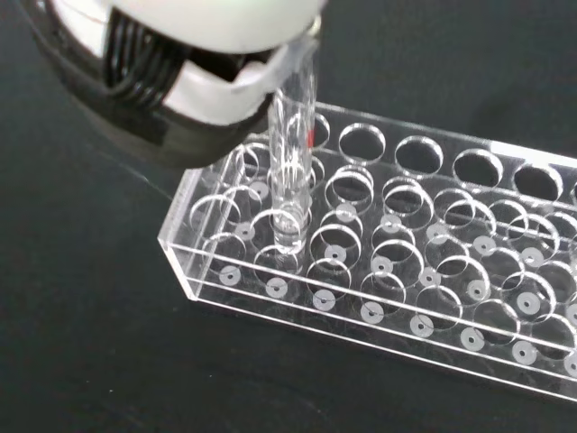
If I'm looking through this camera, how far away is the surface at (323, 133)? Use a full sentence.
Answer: The surface at (323, 133) appears at a camera distance of 9.3 inches.
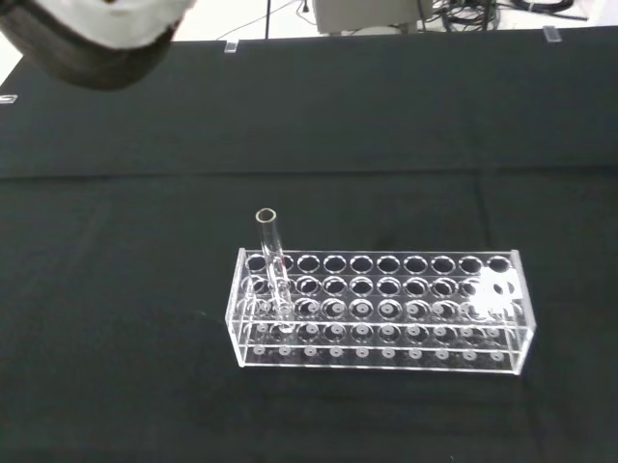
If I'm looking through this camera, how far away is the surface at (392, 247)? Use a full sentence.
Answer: The surface at (392, 247) appears at a camera distance of 24.6 inches.
